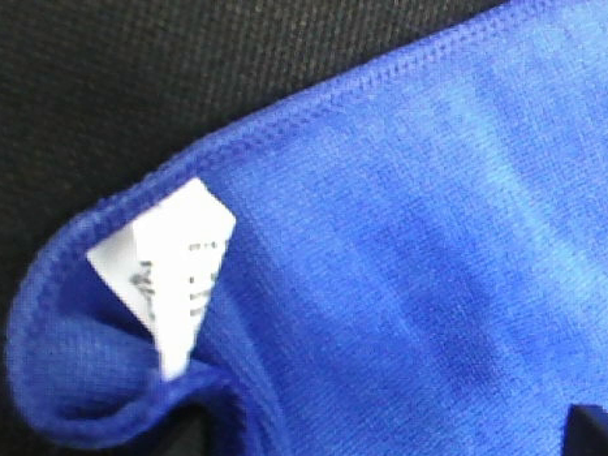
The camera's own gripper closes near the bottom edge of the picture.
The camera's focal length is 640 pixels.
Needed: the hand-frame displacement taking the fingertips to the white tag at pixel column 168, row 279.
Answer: Left by 37 mm / up by 34 mm / forward by 3 mm
